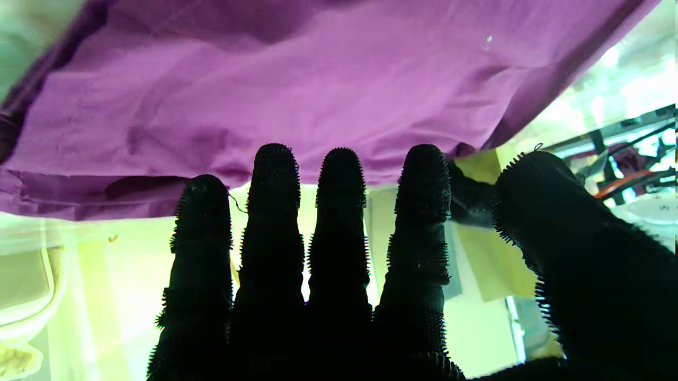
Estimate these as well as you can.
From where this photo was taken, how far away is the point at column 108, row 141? The point at column 108, row 141 sits about 16.3 cm away.
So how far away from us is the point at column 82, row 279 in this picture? The camera is 49.9 cm from the point at column 82, row 279.
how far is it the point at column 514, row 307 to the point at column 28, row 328 Somewhere around 138.8 cm.
